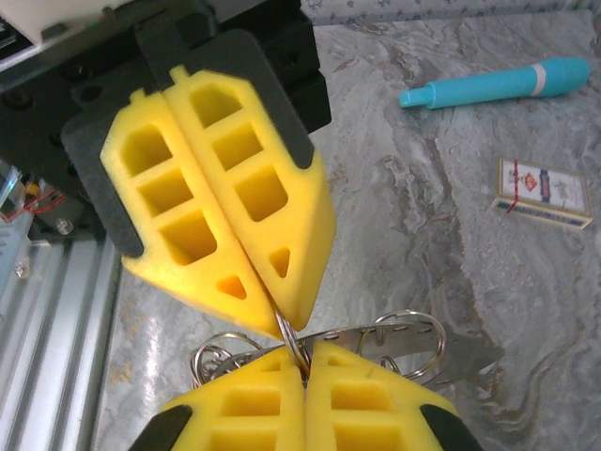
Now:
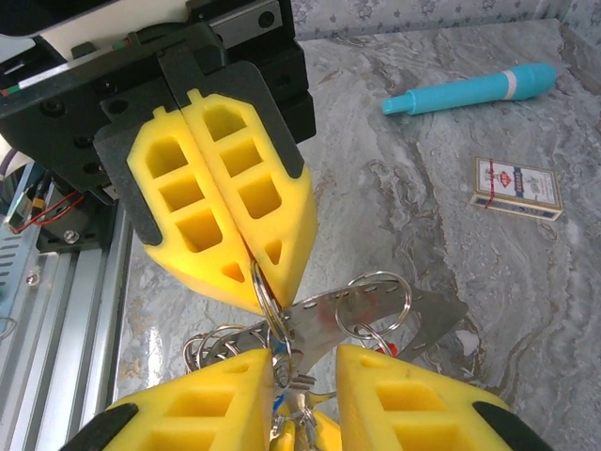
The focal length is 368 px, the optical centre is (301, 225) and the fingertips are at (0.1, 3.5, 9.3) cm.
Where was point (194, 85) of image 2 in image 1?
[178, 61]
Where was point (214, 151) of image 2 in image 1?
[204, 140]
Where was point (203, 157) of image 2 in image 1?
[190, 147]
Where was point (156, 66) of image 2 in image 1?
[133, 43]
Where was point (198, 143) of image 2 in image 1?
[184, 131]
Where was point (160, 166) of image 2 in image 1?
[139, 161]
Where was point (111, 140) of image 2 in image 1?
[81, 133]
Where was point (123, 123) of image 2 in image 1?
[95, 112]
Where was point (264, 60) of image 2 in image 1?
[267, 35]
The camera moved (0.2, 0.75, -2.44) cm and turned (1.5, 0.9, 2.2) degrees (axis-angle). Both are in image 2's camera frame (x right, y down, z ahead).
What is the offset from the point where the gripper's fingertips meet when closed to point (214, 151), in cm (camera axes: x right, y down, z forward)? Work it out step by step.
Match in image 1: (204, 140)
Lens distortion: small
Without the rotation = (204, 140) rotated by (-1.5, -0.9, -2.2) degrees = (195, 154)
Shift in x = 195 - 214 = -19 px
Pixels from centre = 195 - 301 = -106 px
Depth = (focal length * move right - pixels from centre * move ahead) / shift = (368 * 0.2 - (-106) * (-2.44)) / (-19) = (73.6 - 258.64) / (-19) = -185.04 / (-19) = 9.7 cm
Right of the camera = (x - centre x) * depth / focal length = (214 - 301) * 9.7 / 368 = -2.3 cm
Down from the camera = (y - centre y) * depth / focal length = (151 - 225) * 9.7 / 368 = -2.0 cm
Offset = (right, down, depth) - fingertips = (-2.3, -2.0, 9.7) - (0.1, 3.5, 9.3) = (-2.4, -5.5, 0.4) cm
Would the fingertips close on that exact spot? no
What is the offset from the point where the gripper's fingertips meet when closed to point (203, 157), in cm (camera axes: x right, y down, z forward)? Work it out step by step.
Match in image 1: (190, 147)
Lens distortion: small
Without the rotation = (190, 147) rotated by (-1.5, -0.9, -2.2) degrees = (182, 161)
Shift in x = 182 - 203 = -21 px
Pixels from centre = 182 - 301 = -119 px
Depth = (focal length * move right - pixels from centre * move ahead) / shift = (368 * 0.2 - (-119) * (-2.44)) / (-21) = (73.6 - 290.36) / (-21) = -216.76 / (-21) = 10.3 cm
Right of the camera = (x - centre x) * depth / focal length = (203 - 301) * 10.3 / 368 = -2.7 cm
Down from the camera = (y - centre y) * depth / focal length = (157 - 225) * 10.3 / 368 = -1.9 cm
Offset = (right, down, depth) - fingertips = (-2.7, -1.9, 10.3) - (0.1, 3.5, 9.3) = (-2.8, -5.4, 1.0) cm
Would the fingertips close on that exact spot? no
